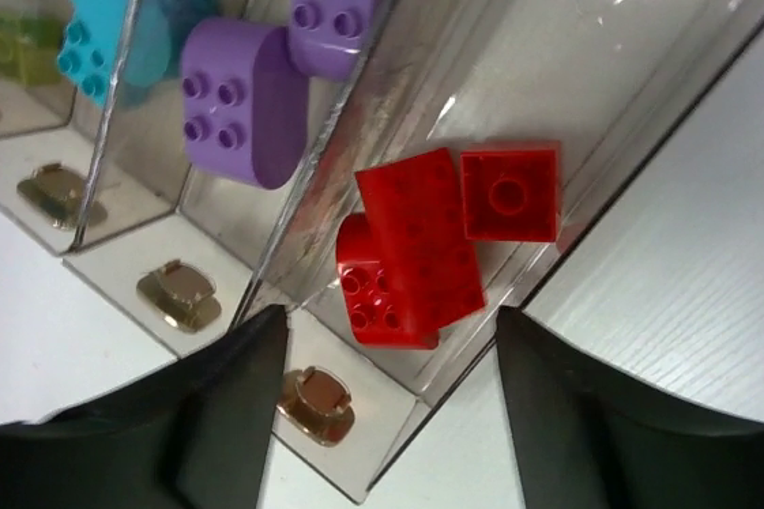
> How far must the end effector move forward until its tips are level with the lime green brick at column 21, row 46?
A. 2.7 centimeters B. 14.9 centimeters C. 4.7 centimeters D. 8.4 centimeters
B
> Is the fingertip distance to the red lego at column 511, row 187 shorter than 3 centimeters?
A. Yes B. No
B
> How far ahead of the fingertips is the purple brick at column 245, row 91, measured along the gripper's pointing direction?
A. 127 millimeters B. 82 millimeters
B
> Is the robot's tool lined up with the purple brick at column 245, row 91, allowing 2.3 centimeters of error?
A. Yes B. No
B
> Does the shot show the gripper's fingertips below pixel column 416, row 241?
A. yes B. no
A
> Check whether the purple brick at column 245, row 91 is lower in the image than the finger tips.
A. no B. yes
A
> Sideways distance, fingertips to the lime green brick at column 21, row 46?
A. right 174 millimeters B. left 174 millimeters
B
